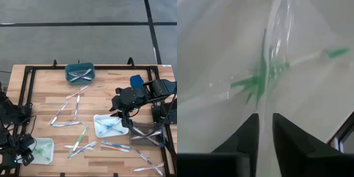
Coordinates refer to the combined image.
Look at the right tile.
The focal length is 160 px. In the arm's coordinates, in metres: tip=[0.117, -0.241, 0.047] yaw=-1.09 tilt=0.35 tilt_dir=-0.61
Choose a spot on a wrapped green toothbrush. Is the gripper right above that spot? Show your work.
Wrapped green toothbrush: at (262, 83)
Where the gripper would land: (247, 99)
Gap right in the image ≈ 0.015 m
Gap up in the image ≈ 0.015 m
Image right, in the arm's axes = (cos(yaw), sin(yaw)) = (cos(-1.09), sin(-1.09)) = (0.462, -0.887)
Image up, in the arm's axes = (-sin(yaw), cos(yaw)) = (0.887, 0.462)
Move = gap right × image right + gap up × image up = 0.015 × (0.462, -0.887) + 0.015 × (0.887, 0.462) = (0.020, -0.006) m
Target = tip + move = (0.117, -0.241) + (0.020, -0.006) = (0.137, -0.247) m
Distance to move = √(0.020² + (-0.006)²) = 0.021 m
Lined up (within 0.02 m)? 0.021 ≥ 0.02, so no
